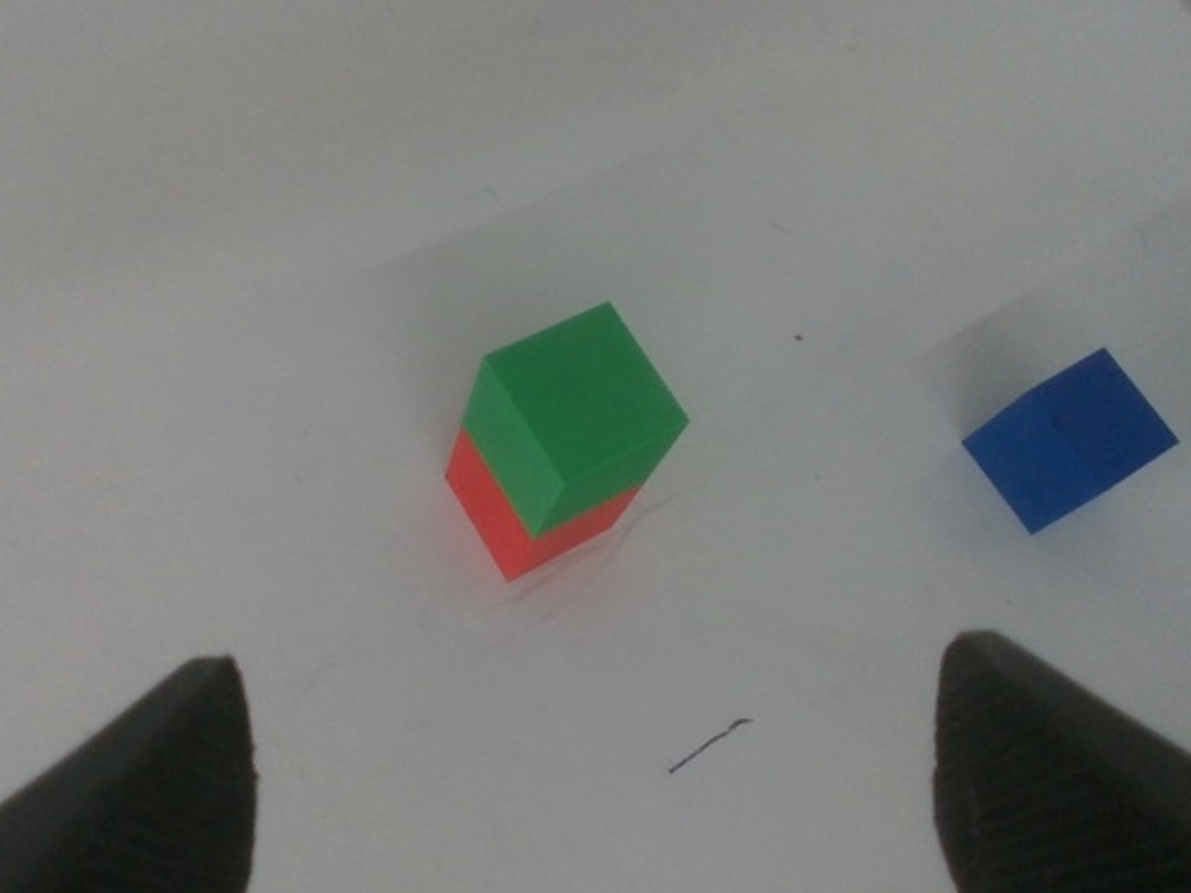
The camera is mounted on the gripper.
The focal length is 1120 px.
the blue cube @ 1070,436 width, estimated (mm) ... 48
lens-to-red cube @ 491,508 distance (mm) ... 402
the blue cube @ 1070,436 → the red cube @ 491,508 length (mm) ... 231
